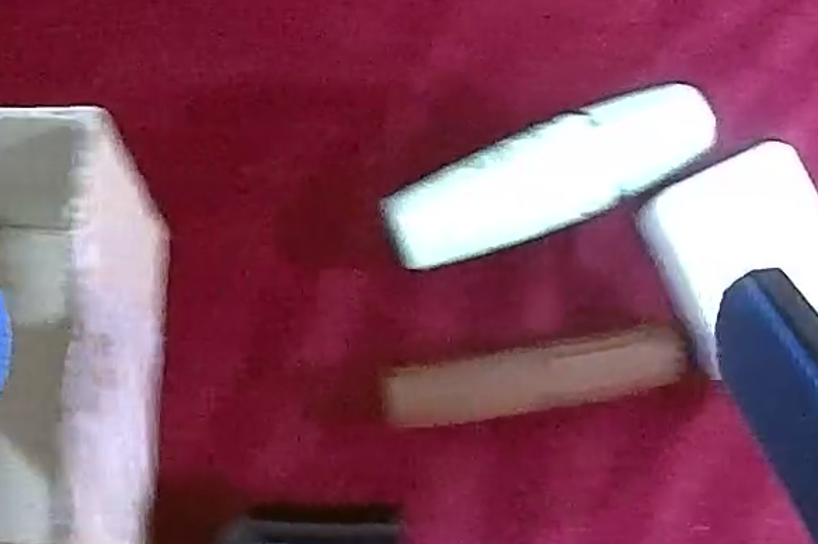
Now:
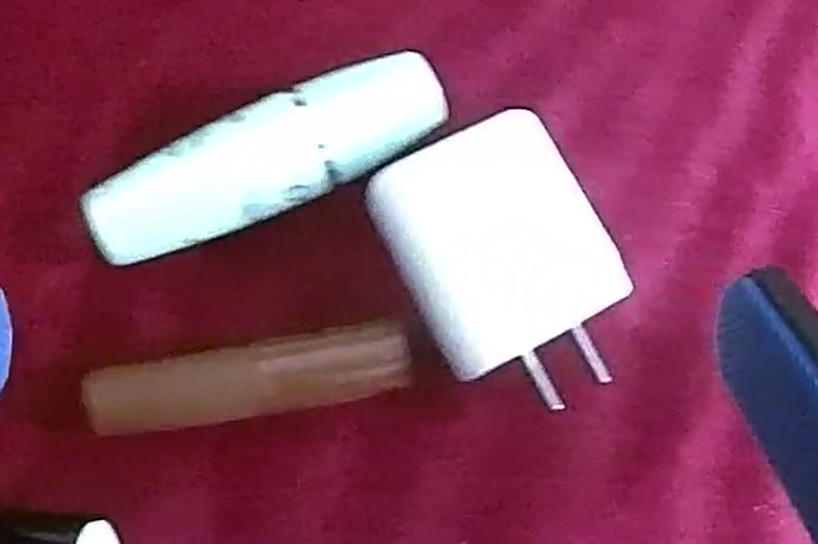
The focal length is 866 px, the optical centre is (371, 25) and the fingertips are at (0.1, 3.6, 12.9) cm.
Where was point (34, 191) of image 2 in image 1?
[320, 196]
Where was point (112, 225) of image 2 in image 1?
[416, 230]
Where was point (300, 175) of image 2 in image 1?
[590, 192]
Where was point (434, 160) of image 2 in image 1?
[706, 184]
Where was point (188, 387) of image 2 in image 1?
[477, 385]
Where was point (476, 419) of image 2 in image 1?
[721, 418]
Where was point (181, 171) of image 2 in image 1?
[481, 182]
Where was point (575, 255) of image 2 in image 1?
[816, 276]
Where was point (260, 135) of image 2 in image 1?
[551, 152]
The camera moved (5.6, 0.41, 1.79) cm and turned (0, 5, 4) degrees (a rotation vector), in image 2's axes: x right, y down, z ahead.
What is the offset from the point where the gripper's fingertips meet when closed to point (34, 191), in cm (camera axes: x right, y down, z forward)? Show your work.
In image 1: (320, 196)
Lens distortion: too large to triangulate
Depth ≈ 20.7 cm
Right of the camera ≈ -8.6 cm
Down from the camera ≈ 4.3 cm
From the fingertips = (right, down, depth) - fingertips = (-8.6, 4.3, 20.7) - (0.1, 3.6, 12.9) = (-8.7, 0.7, 7.8) cm
Between the fingers? no
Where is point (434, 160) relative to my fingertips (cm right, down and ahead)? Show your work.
In image 1: (706, 184)
Lens distortion: too large to triangulate
Depth ≈ 19.2 cm
Right of the camera = (x - centre x) · depth / focal length = (434 - 371) · 19.2 / 866 = 1.4 cm
Down from the camera = (y - centre y) · depth / focal length = (160 - 25) · 19.2 / 866 = 3.0 cm
From the fingertips = (right, down, depth) - fingertips = (1.4, 3.0, 19.2) - (0.1, 3.6, 12.9) = (1.3, -0.6, 6.3) cm
Between the fingers? no
